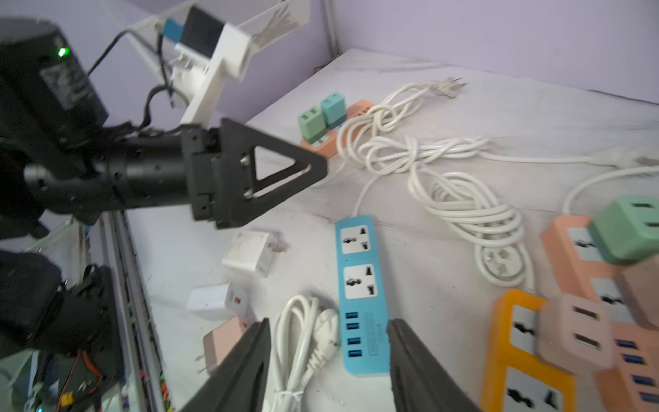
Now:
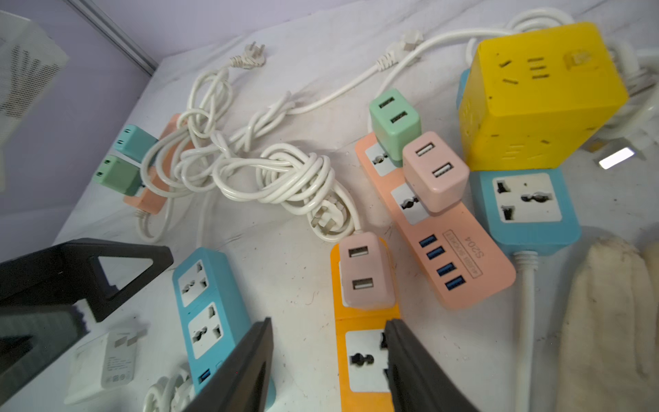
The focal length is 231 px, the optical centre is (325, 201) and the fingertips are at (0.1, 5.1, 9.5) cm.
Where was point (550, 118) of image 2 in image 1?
out of view
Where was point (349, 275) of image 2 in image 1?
[572, 327]
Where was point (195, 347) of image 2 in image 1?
[347, 289]
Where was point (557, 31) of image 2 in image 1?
out of view
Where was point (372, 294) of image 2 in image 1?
[596, 355]
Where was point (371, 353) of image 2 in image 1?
[532, 400]
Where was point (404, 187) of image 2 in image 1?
[609, 283]
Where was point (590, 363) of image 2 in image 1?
out of view
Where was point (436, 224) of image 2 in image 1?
[641, 334]
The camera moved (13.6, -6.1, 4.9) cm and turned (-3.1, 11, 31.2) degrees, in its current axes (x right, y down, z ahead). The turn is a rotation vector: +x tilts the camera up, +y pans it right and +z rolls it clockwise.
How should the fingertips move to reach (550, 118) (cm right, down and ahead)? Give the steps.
Same point in image 1: out of view, so can't triangulate
Estimated depth ≈ 12.4 cm
Right of the camera ≈ 12.1 cm
Down from the camera ≈ -4.1 cm
Offset = (right, down, depth) - fingertips = (12.1, -4.1, 12.4) - (0.1, 5.1, 9.5) = (12.0, -9.2, 2.9) cm
If I closed now, would that point be between the fingertips? no
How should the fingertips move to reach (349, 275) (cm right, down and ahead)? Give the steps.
Same point in image 1: (572, 327)
Lens distortion: small
Without the rotation = (572, 327) rotated by (3.1, -11, -31.2) degrees = (511, 184)
Shift in x = 511 - 349 = 162 px
Pixels from centre = 511 - 325 = 186 px
Depth = (focal length × move right - pixels from centre × move ahead) / shift = (231 × 13.6 - 186 × 4.9) / 162 = (3141.6 - 911.4) / 162 = 2230.2 / 162 = 13.8 cm
Right of the camera ≈ 1.4 cm
Down from the camera ≈ 4.1 cm
Offset = (right, down, depth) - fingertips = (1.4, 4.1, 13.8) - (0.1, 5.1, 9.5) = (1.3, -1.0, 4.3) cm
If I closed now, would that point be between the fingertips? no
